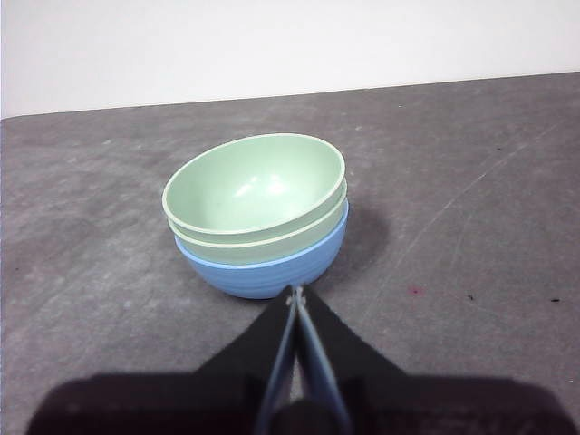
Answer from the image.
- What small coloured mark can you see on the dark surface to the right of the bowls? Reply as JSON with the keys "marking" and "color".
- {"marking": "small spot", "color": "red"}
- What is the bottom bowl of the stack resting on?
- A dark grey surface
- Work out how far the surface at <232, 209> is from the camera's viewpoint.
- Maybe 370 mm.
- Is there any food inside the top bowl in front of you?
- No, the top bowl is empty.
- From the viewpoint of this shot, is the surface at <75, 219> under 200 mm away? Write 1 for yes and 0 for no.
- 0
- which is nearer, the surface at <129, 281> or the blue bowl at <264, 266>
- The blue bowl at <264, 266> is the nearer one.
